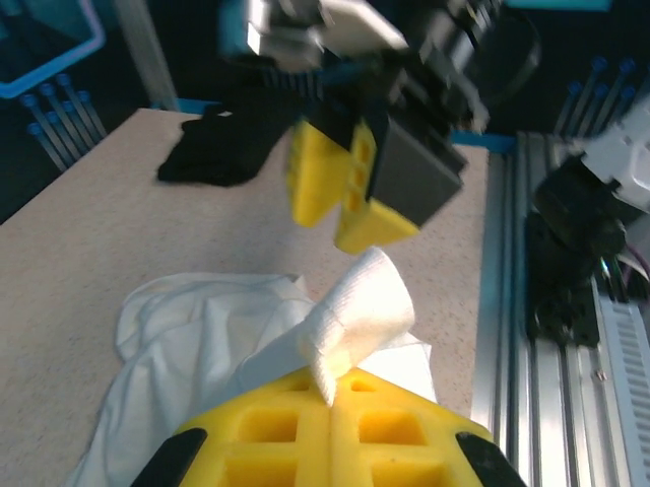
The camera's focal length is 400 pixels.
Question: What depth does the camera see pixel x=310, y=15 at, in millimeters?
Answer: 171 millimeters

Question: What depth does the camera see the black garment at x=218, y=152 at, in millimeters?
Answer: 611 millimeters

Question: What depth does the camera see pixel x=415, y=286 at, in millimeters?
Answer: 480 millimeters

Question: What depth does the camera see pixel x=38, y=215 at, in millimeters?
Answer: 613 millimeters

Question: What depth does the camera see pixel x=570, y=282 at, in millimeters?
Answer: 438 millimeters

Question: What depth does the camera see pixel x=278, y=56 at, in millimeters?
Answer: 181 millimeters

